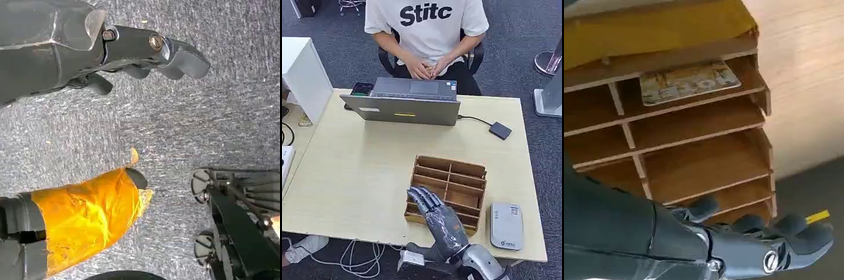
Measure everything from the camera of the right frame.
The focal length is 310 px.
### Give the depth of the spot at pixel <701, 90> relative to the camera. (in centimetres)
17.6 cm

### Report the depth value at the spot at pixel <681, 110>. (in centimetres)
25.2 cm

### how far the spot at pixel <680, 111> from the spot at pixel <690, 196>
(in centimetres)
6.9 cm

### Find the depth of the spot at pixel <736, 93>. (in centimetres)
21.9 cm

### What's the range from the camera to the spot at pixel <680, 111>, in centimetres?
25.1 cm

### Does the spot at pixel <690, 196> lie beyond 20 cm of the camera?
yes

